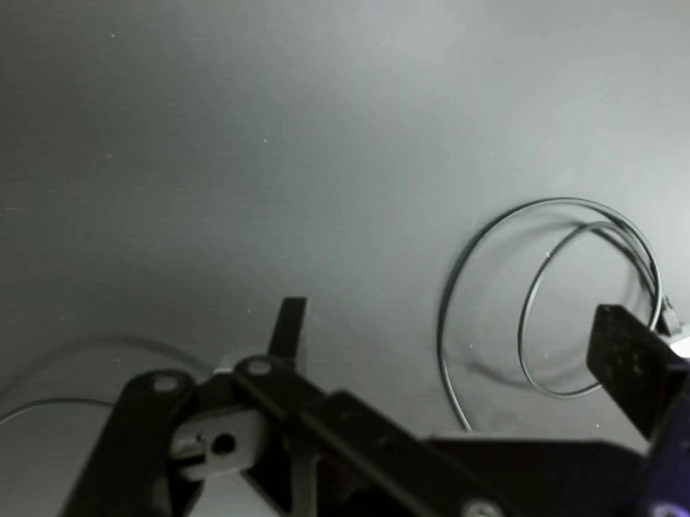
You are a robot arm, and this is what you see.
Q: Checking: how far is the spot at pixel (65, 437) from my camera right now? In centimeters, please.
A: roughly 43.5 centimeters
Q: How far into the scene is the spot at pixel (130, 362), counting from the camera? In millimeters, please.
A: roughly 424 millimeters
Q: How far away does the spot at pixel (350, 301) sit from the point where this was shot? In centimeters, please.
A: roughly 42.1 centimeters
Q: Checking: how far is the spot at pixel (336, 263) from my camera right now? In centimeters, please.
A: roughly 41.5 centimeters
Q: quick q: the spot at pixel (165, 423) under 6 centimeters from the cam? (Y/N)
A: N
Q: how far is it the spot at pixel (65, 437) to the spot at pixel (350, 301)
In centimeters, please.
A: roughly 25.9 centimeters
